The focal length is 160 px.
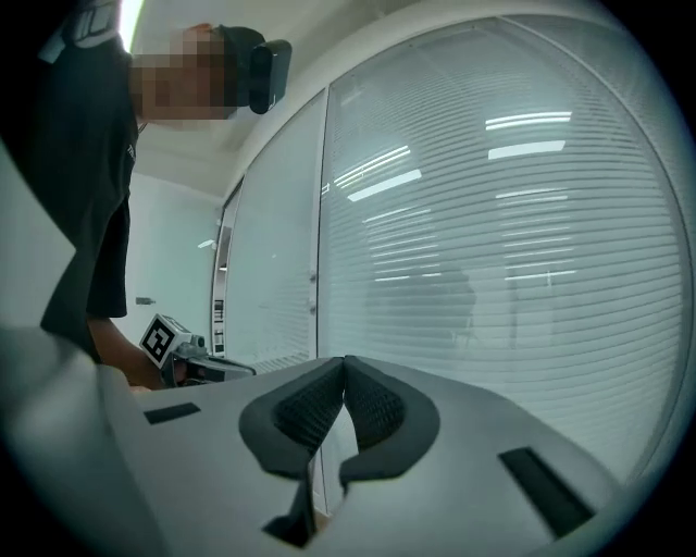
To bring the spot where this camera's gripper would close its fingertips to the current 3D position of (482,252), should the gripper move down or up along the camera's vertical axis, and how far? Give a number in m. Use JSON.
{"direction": "up", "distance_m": 0.095}

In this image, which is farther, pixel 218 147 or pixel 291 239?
pixel 218 147

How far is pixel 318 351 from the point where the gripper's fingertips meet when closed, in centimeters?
41.2

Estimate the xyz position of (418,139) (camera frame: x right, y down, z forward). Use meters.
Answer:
(0.189, -0.360, 0.341)

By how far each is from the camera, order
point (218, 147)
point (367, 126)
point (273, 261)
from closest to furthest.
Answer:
point (367, 126) < point (273, 261) < point (218, 147)

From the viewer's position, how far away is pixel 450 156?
0.955 feet

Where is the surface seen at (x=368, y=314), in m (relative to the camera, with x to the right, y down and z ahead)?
(0.052, 0.094, 0.387)

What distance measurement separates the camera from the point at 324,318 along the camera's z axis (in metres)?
0.471

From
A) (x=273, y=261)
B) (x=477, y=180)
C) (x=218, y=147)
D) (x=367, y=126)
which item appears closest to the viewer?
(x=477, y=180)

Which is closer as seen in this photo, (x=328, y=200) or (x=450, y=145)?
(x=450, y=145)

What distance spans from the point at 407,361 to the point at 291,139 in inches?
47.78

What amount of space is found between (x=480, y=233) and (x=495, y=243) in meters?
0.034

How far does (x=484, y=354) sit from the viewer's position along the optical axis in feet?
0.752

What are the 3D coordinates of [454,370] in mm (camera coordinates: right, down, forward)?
(206, 181, 257)

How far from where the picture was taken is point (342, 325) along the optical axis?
43.0 centimetres

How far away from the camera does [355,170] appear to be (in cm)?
46.3

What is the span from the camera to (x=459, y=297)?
0.272 m

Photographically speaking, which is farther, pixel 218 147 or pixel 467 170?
pixel 218 147

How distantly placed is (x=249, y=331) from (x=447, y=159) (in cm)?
108.1

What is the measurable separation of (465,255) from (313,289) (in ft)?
1.360

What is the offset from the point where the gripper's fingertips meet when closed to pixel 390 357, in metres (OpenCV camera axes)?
(0.106, 0.129, 0.232)

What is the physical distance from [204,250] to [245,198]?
1.152m

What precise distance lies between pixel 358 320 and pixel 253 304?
25.42 inches

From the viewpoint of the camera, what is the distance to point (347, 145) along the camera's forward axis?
499mm

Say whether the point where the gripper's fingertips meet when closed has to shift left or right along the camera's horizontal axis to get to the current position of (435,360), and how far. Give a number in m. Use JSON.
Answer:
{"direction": "right", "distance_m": 0.183}

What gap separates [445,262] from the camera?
29.5 centimetres

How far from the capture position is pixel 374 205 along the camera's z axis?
408 mm
